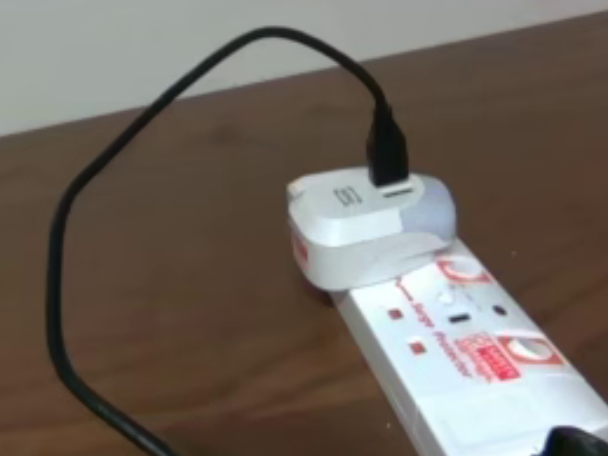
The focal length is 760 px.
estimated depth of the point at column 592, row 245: 411 millimeters
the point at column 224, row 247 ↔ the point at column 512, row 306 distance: 157 millimeters
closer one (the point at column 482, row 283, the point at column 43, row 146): the point at column 482, row 283
